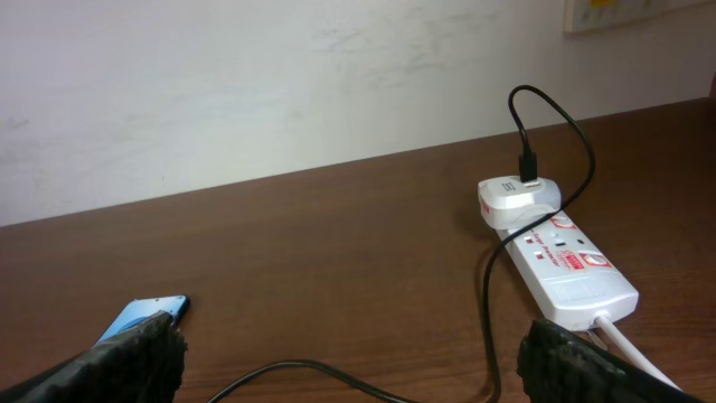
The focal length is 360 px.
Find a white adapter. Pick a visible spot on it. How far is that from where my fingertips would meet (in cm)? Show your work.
Where the fingertips would meet: pixel (354, 334), depth ≈ 9.5 cm
White adapter: pixel (516, 202), depth ≈ 33.8 cm
Forward = object depth - fingertip depth = 33.8 - 9.5 = 24.3 cm
Right of the fingertips ≈ 15.1 cm
Down from the fingertips ≈ -3.3 cm
Distance = √(forward² + right² + down²) = √(24.3² + 15.1² + (-3.3)²) = 28.8 cm
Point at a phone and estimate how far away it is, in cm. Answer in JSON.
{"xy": [140, 308], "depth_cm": 37.7}
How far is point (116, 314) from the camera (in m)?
0.390
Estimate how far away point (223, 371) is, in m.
0.299
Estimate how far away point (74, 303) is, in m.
0.421
